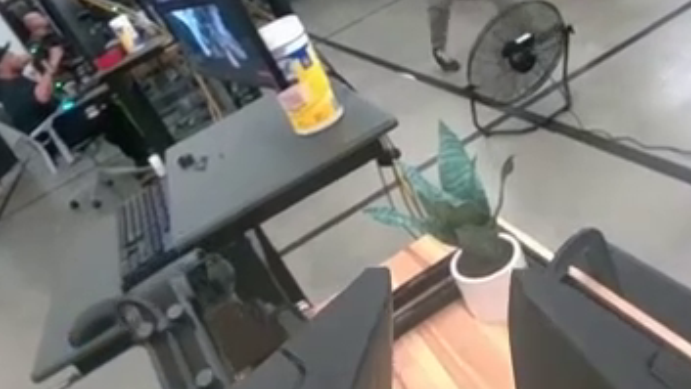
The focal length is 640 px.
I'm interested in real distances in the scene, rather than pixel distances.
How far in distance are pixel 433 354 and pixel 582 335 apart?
0.778 m

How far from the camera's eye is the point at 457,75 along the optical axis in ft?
13.530

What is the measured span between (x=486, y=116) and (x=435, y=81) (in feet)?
2.741

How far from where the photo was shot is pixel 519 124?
10.433ft

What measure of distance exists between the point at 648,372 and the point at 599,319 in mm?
15

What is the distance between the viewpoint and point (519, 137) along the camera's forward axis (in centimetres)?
307.3

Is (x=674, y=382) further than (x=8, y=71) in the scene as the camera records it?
No

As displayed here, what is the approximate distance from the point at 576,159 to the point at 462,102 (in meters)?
1.144

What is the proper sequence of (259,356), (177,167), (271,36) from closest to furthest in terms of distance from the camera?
(259,356)
(271,36)
(177,167)

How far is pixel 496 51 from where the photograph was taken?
306.7 cm

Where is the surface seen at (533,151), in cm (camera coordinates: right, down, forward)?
(88.2, -20.1, 291.0)

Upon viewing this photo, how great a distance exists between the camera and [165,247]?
1276 millimetres

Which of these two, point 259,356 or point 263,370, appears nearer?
point 263,370

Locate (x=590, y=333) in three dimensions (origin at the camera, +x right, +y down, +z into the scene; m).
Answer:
(0.031, 0.017, 0.078)

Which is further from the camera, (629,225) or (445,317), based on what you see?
(629,225)

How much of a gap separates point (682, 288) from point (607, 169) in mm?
1461

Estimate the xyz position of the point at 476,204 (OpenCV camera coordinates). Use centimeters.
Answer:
(15.6, 1.1, 74.1)

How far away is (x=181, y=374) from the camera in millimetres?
437

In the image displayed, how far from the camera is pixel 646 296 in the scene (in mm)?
1185

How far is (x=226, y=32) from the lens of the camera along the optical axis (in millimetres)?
1105

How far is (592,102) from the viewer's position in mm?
3037

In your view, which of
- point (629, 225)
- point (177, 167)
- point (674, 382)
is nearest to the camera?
point (674, 382)

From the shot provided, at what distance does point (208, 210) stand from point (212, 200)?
31 millimetres
